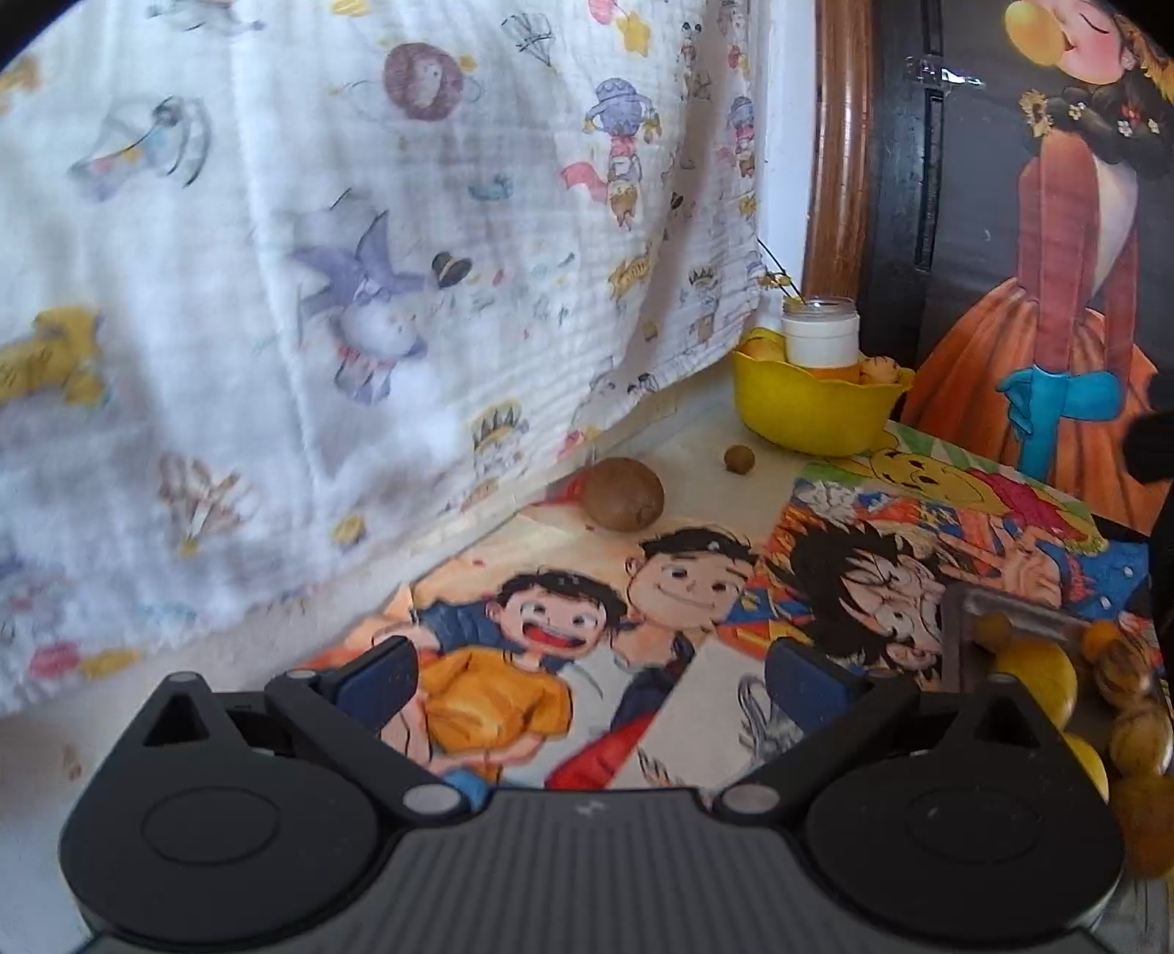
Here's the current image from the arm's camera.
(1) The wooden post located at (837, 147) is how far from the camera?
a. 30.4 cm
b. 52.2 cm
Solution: b.
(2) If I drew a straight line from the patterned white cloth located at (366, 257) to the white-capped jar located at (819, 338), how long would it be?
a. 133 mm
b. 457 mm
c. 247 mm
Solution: b.
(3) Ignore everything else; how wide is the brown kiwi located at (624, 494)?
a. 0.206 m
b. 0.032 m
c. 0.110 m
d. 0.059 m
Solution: d.
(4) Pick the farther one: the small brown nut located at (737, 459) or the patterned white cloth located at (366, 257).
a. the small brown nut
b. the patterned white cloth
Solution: a.
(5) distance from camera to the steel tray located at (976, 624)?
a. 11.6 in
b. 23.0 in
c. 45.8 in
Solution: a.
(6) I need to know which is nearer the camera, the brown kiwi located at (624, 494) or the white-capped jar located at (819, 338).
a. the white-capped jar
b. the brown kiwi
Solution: b.
